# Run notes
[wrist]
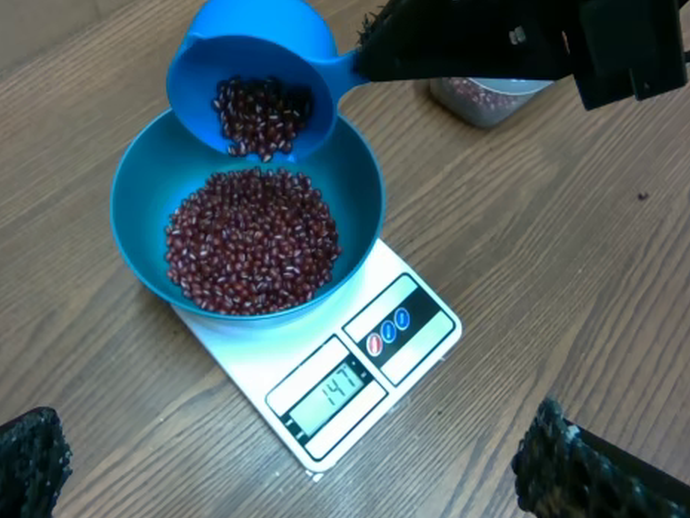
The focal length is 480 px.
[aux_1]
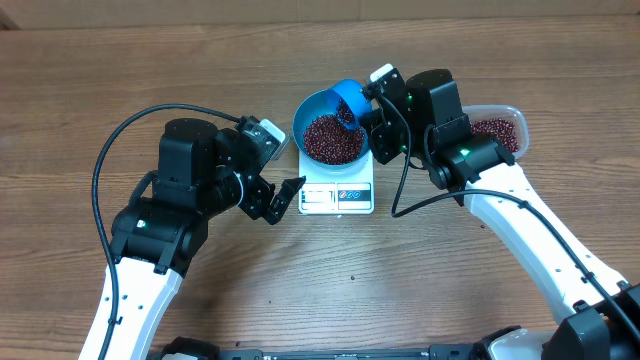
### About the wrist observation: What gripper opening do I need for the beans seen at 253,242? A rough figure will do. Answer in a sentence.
The true width of the beans seen at 253,242 is 12 cm.

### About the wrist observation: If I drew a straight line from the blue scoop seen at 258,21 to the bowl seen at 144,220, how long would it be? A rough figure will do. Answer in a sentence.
The vector from the blue scoop seen at 258,21 to the bowl seen at 144,220 has a length of 16 cm.

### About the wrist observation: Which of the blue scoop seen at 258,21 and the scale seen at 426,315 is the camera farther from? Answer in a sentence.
Seen from the camera, of the blue scoop seen at 258,21 and the scale seen at 426,315 the further one is the scale.

